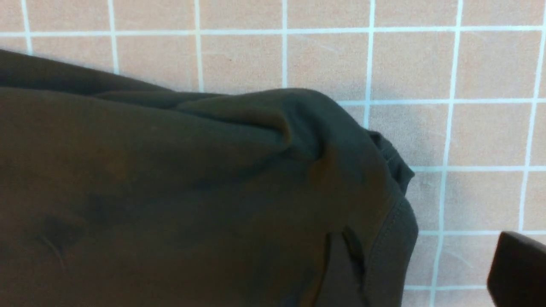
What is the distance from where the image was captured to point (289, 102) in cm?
20.8

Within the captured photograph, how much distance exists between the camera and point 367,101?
224mm

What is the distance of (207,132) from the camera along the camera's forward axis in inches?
8.23

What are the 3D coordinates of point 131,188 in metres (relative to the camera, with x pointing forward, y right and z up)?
(0.218, -0.084, -0.016)

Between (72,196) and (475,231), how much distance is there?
240 mm

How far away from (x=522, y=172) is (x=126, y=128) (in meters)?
0.230

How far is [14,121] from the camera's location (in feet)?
0.681

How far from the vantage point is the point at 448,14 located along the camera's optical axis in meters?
0.213

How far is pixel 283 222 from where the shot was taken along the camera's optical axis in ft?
0.725

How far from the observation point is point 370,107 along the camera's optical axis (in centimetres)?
22.5

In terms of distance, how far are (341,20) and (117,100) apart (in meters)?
0.131

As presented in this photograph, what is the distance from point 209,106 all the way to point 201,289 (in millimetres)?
107

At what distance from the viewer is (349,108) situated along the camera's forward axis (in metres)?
0.226

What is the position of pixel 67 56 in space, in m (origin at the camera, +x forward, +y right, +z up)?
(0.219, -0.120, 0.059)

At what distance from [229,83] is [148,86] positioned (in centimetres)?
4.6

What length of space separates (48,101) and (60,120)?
12 millimetres

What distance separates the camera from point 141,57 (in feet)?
0.719

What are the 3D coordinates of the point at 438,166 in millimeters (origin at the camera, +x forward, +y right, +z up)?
(232, 94, -4)
